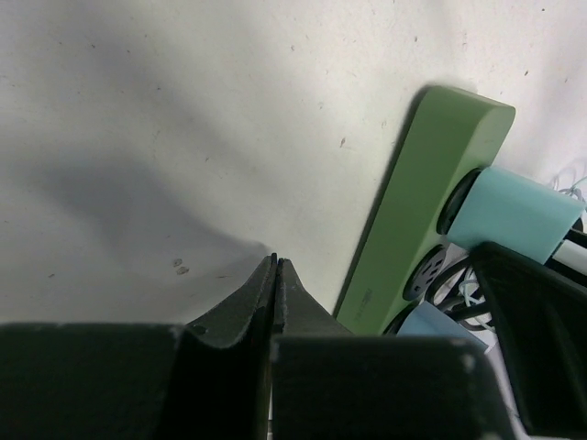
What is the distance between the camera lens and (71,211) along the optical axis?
0.341ft

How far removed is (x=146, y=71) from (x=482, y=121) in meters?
0.13

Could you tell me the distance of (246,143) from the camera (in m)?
0.13

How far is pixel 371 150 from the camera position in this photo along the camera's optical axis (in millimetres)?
168

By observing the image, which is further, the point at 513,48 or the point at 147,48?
the point at 513,48

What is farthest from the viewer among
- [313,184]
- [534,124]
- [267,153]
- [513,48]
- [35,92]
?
[534,124]

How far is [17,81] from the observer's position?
0.08 meters

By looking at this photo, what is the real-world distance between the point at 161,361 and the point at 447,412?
24 mm

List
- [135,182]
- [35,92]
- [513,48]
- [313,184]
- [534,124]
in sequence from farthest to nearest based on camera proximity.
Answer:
[534,124], [513,48], [313,184], [135,182], [35,92]

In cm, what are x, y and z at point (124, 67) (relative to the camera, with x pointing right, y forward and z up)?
(-4.4, 9.3, 4.0)

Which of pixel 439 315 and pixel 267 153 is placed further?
pixel 439 315

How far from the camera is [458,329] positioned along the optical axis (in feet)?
0.67

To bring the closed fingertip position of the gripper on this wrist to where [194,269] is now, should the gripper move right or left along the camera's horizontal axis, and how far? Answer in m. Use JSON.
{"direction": "left", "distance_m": 0.033}

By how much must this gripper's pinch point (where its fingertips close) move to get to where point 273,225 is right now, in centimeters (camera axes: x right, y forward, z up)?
(-0.2, 0.6, 1.6)

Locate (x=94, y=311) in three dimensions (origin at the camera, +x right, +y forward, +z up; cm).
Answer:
(-7.0, 12.6, -3.2)

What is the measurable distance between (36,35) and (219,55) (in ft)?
0.15

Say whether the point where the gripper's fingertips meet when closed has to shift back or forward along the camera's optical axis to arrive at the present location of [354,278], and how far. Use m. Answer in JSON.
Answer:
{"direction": "forward", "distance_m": 0.054}

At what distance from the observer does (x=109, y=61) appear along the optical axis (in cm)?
9.0

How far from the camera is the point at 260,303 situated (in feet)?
0.30

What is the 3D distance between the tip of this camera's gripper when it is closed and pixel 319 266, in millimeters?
48

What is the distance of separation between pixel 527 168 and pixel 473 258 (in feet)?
0.57

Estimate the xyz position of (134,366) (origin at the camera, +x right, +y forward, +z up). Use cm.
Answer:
(-1.4, 3.1, -1.3)

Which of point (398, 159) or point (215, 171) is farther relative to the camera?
point (398, 159)

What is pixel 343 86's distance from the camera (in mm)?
138

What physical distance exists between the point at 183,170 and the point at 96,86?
0.04 metres

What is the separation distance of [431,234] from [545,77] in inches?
5.80

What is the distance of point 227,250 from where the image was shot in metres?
0.15
